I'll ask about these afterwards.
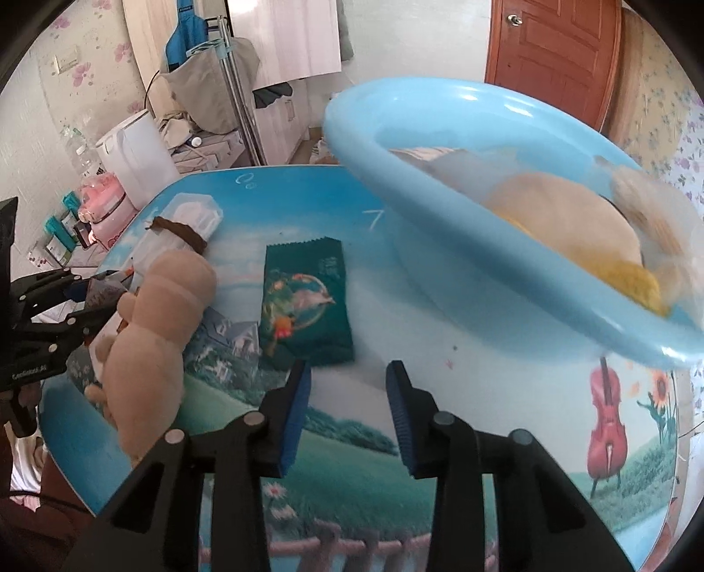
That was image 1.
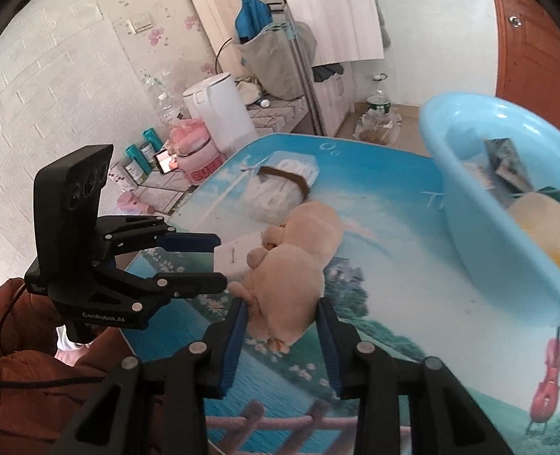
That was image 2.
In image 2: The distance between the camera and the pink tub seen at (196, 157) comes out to 46 cm.
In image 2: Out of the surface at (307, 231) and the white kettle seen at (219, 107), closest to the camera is the surface at (307, 231).
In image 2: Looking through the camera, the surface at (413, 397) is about 6 cm away.
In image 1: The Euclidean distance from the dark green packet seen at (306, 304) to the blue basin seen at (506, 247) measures 12 cm.
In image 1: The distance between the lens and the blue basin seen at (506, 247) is 5 cm.
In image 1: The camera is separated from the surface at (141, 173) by 33 cm.
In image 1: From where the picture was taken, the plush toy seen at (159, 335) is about 11 cm away.
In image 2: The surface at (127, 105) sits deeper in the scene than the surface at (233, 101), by 12 cm.
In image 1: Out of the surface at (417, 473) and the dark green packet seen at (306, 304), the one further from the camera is the dark green packet seen at (306, 304).
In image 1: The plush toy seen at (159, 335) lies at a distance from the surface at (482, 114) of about 28 cm.
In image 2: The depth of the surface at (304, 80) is 56 cm.
